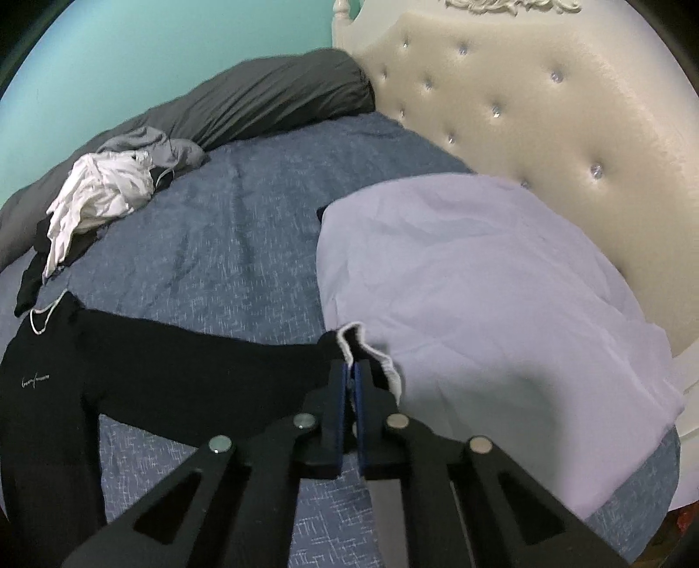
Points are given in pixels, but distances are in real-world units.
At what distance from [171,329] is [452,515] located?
291 mm

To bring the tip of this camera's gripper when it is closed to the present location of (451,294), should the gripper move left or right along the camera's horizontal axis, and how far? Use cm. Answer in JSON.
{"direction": "right", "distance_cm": 5.9}

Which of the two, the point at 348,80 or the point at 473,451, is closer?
the point at 473,451

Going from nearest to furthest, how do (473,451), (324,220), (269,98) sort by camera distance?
(473,451) → (324,220) → (269,98)

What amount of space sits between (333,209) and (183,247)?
0.808 ft

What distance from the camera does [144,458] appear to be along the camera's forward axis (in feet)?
0.545

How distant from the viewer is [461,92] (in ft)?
1.053

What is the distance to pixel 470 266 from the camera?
15.8 centimetres

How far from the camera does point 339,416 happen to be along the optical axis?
8.3cm

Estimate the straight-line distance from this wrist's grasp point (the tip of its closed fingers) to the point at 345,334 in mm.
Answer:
27

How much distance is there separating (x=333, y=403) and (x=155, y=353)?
23.5 cm

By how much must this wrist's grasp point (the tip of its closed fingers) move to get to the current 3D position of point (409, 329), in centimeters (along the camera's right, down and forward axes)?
(3.3, -2.0, 1.9)

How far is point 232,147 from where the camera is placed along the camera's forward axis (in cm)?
53.5

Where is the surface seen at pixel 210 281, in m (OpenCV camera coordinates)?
(-0.168, -0.023, 0.295)

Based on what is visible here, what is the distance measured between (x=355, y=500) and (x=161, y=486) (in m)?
0.146

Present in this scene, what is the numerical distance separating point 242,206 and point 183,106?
464mm

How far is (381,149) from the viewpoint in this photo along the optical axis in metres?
0.438

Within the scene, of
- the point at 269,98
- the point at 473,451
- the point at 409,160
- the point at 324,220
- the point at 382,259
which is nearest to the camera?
the point at 473,451

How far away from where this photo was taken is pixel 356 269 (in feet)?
0.639

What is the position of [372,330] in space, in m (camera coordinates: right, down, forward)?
(0.014, 0.018, 0.157)

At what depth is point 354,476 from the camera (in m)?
0.157

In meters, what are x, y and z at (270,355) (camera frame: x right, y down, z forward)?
(-0.068, 0.048, 0.225)

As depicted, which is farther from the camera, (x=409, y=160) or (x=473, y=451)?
(x=409, y=160)

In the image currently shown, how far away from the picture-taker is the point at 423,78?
0.379m

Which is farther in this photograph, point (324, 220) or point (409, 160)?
point (409, 160)

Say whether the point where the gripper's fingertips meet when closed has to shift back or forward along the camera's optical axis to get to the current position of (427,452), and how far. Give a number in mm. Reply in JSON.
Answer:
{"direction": "back", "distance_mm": 66}

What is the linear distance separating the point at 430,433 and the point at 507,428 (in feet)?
0.210
